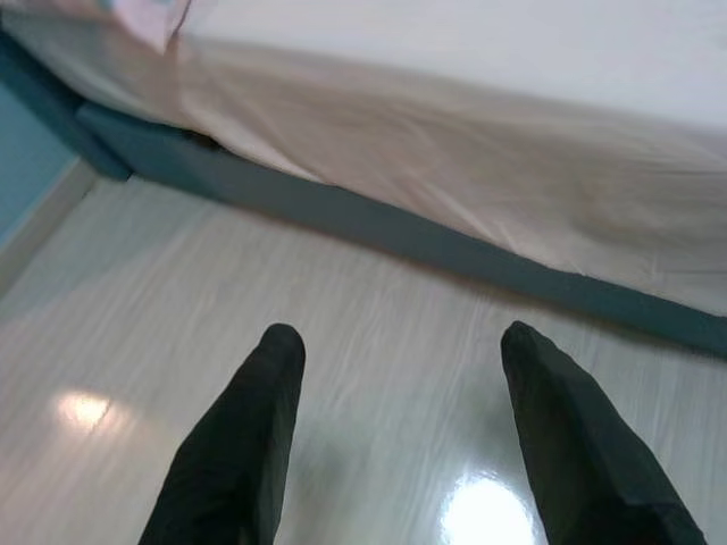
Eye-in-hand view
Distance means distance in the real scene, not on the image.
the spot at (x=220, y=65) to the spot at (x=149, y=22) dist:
3 inches
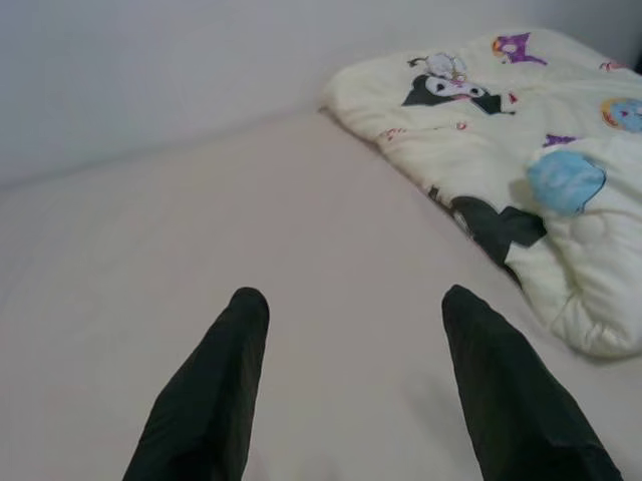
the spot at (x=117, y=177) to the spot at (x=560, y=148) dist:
30 inches
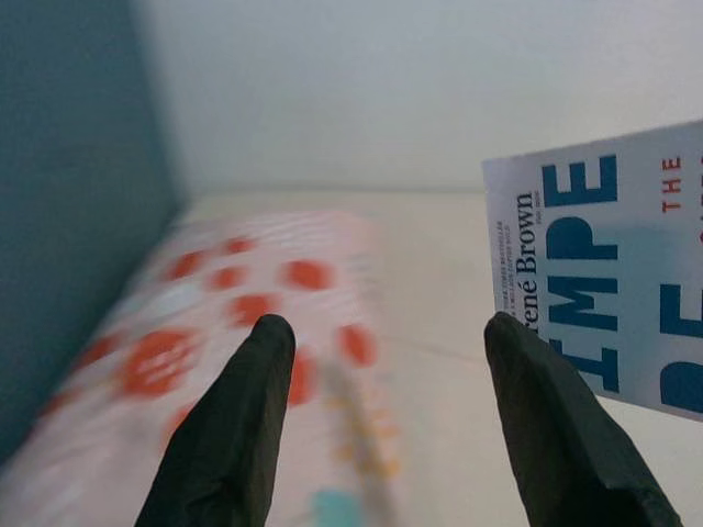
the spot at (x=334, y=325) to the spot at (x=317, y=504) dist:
8 inches
